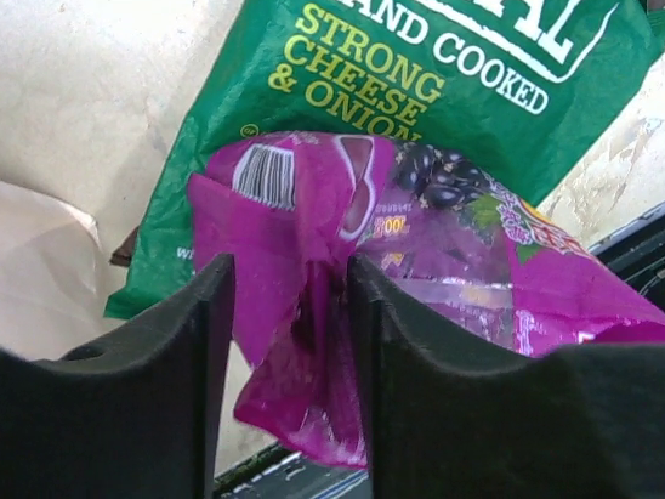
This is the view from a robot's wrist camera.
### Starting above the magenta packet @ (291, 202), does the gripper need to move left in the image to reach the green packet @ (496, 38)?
no

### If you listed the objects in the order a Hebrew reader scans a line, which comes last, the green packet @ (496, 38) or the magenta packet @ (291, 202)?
the magenta packet

